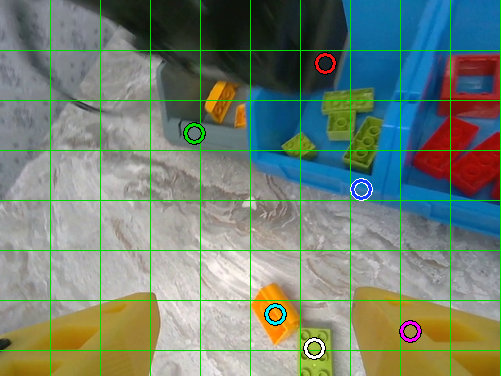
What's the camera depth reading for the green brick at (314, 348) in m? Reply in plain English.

The scene depth at the green brick at (314, 348) is 0.283 m.

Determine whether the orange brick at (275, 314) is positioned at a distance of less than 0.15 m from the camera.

no

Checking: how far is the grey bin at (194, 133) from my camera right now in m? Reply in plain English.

From where the picture was taken, the grey bin at (194, 133) is about 0.416 m away.

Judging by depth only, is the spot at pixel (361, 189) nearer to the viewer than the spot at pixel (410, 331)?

no

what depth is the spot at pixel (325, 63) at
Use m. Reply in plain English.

The spot at pixel (325, 63) is at a depth of 0.183 m.

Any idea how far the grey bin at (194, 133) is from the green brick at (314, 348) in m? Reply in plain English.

From the grey bin at (194, 133) to the green brick at (314, 348) it is 0.294 m.

